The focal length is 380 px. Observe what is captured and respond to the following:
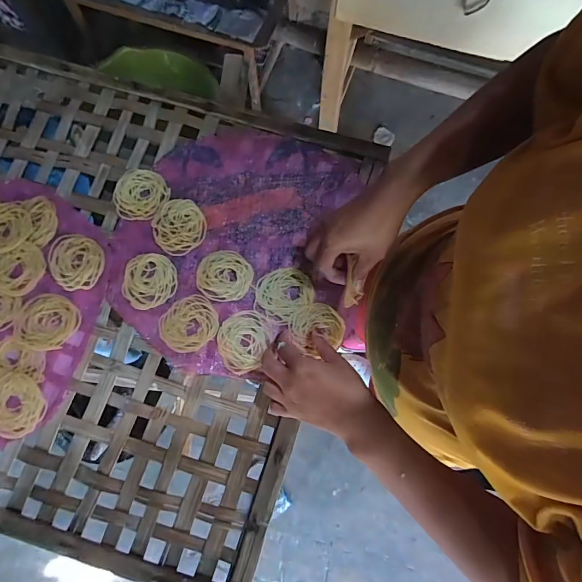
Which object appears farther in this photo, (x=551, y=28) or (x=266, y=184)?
(x=551, y=28)

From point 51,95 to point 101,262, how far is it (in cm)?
28.9

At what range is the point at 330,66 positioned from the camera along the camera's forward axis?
3.397 feet

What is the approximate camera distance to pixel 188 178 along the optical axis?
1.715 feet

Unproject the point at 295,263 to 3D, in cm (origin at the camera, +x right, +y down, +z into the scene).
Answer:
(0.6, -3.5, 49.9)

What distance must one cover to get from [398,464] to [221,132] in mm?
469

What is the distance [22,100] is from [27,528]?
0.576m

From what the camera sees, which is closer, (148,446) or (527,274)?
(527,274)

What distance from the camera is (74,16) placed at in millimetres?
1347

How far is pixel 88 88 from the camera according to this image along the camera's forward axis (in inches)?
21.88

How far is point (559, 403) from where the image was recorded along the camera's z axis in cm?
22.3

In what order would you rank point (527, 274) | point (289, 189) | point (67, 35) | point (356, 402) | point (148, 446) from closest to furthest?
1. point (527, 274)
2. point (356, 402)
3. point (148, 446)
4. point (289, 189)
5. point (67, 35)

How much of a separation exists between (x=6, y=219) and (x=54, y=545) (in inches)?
16.17

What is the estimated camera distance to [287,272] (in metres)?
0.489

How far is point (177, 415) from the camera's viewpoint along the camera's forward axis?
1.506 feet

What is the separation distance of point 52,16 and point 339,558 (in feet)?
6.964

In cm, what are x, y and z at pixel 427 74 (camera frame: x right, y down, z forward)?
(41.4, -66.0, 117.1)

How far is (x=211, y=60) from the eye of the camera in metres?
1.499

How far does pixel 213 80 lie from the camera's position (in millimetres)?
1370

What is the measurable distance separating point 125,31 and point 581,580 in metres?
1.796

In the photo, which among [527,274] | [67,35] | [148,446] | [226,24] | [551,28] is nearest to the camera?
[527,274]

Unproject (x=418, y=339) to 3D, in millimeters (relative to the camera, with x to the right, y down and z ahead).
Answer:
(141, 54, 422)

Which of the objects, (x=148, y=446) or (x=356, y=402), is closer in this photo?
(x=356, y=402)
